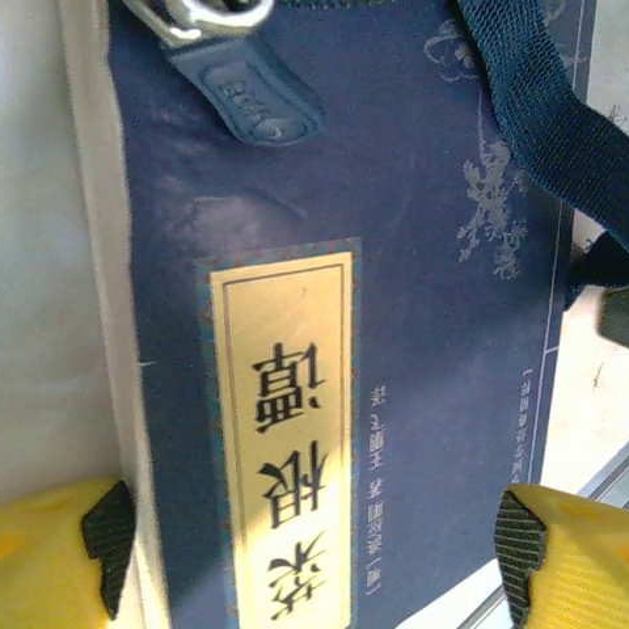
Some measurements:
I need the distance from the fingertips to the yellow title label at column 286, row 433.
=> 0.6 in.
